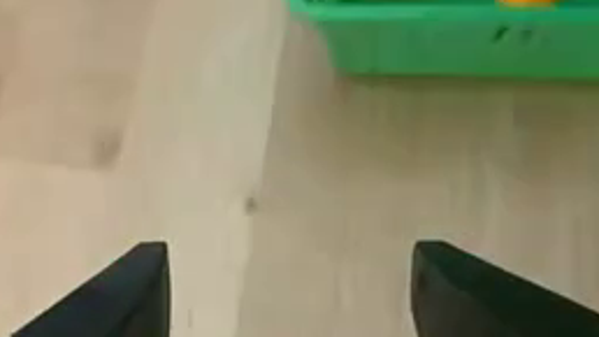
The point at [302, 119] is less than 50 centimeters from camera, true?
Yes.

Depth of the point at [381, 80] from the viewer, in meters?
Close to 0.246 meters.

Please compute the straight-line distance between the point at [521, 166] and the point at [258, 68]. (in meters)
roughly 0.087 meters

